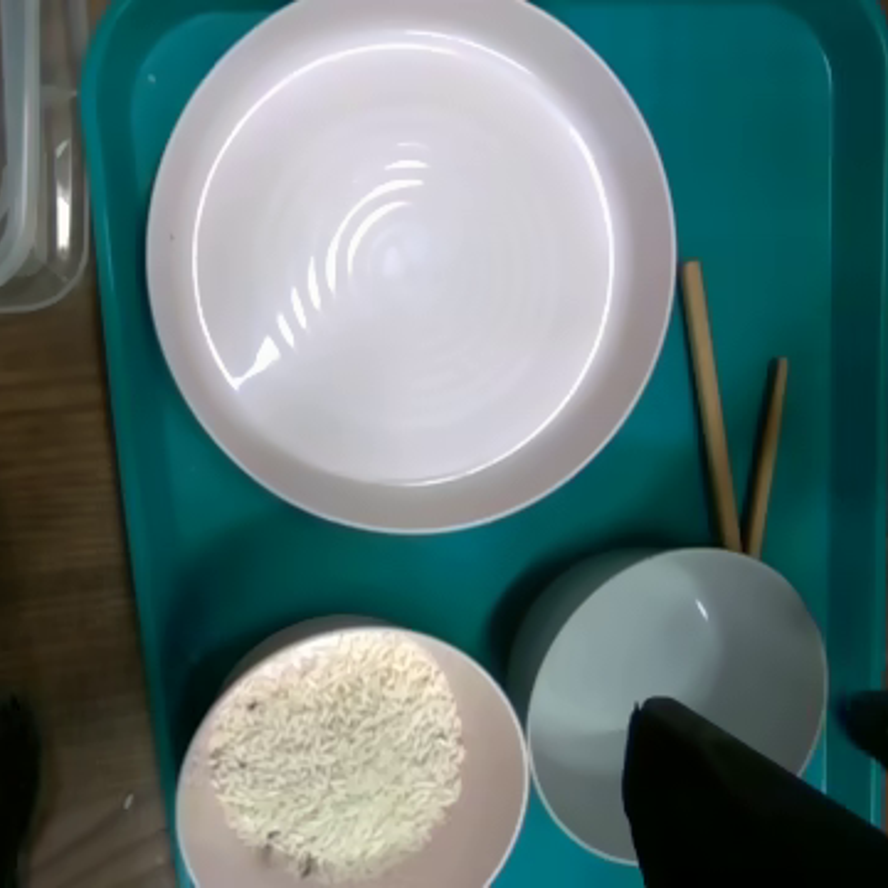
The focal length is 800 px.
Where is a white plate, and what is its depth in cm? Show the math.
Position in the image: (413, 223)
Endpoints: (149, 266), (672, 266)
Apparent size = 672 - 149 = 523 px
Actual size ≈ 18.7 cm
Distance from the camera = focal length · actual size / apparent size = 800 · 18.7 / 523 = 28.6 cm
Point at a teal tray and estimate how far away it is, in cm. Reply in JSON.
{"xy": [758, 77], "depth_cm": 31.0}
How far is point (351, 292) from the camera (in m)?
0.285
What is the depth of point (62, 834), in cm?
29.8
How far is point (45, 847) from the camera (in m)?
0.298
